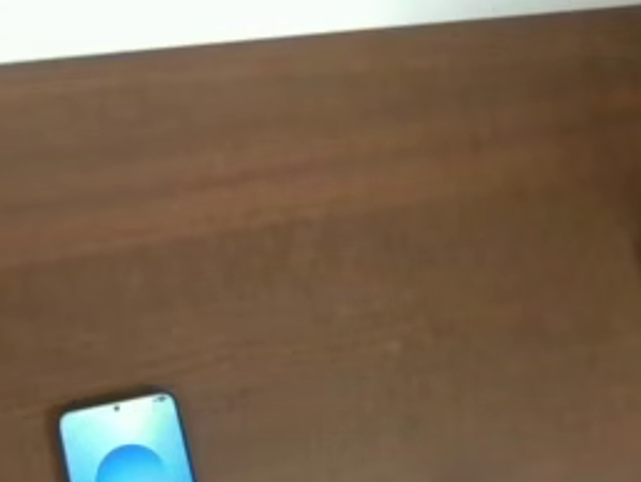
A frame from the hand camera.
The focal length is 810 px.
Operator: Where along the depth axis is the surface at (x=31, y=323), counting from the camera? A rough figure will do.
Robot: ~0.49 m
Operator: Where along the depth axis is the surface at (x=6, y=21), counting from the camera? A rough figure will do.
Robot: ~0.51 m
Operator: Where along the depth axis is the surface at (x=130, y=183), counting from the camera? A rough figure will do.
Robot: ~0.55 m
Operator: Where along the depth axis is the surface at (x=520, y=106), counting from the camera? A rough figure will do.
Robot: ~0.70 m
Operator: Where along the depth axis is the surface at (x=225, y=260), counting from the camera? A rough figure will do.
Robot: ~0.55 m
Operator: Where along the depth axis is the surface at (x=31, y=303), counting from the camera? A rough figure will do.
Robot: ~0.49 m
